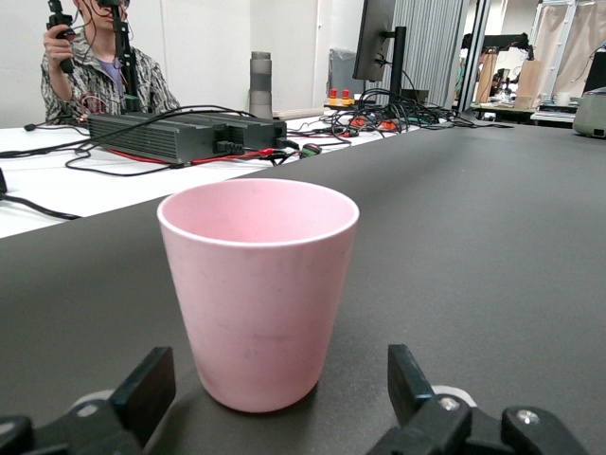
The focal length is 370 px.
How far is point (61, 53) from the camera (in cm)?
111.7
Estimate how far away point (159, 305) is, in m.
0.22
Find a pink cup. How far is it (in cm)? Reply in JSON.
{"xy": [257, 284], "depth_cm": 11.5}
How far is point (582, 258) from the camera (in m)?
0.31
